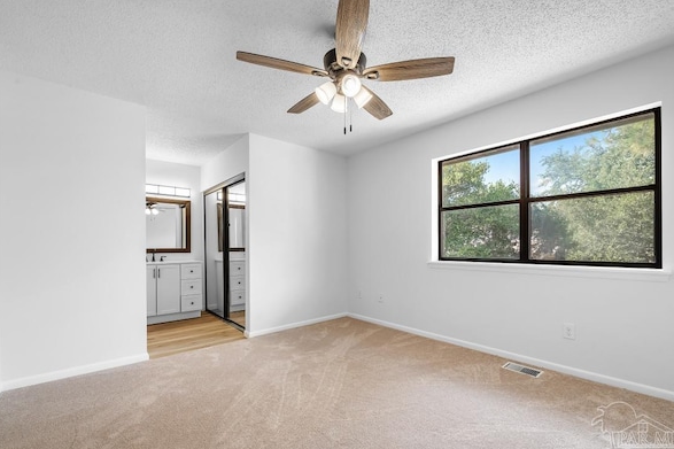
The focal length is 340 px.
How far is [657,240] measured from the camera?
2469mm

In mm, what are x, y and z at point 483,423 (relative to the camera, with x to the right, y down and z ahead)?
(901, 1219, 2075)

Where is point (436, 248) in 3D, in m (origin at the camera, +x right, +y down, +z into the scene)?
(1.18, 0.29, 3.99)

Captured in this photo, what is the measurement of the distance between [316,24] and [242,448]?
8.10ft

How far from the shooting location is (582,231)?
286 cm

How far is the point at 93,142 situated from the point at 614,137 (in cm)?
438

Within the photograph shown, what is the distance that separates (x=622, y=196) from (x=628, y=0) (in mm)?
1419

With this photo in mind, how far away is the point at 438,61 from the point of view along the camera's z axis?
1.88m

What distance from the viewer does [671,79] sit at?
2343 millimetres

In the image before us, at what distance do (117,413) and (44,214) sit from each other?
1.70m

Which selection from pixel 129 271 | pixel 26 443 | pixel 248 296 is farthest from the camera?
pixel 248 296

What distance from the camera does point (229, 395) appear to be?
246 cm

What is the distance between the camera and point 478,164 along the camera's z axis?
12.1ft

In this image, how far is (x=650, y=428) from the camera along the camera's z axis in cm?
199

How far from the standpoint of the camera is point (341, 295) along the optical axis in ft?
16.4

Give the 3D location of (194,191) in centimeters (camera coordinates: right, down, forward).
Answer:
(-236, -55, 555)

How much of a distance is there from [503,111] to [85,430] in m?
4.09

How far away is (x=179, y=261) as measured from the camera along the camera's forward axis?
5120mm

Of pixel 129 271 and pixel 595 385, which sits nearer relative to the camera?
pixel 595 385

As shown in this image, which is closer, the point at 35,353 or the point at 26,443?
the point at 26,443

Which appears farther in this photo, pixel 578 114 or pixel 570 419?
pixel 578 114

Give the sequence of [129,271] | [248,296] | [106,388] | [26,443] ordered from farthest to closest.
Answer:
[248,296], [129,271], [106,388], [26,443]

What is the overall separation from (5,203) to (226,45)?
2.10m
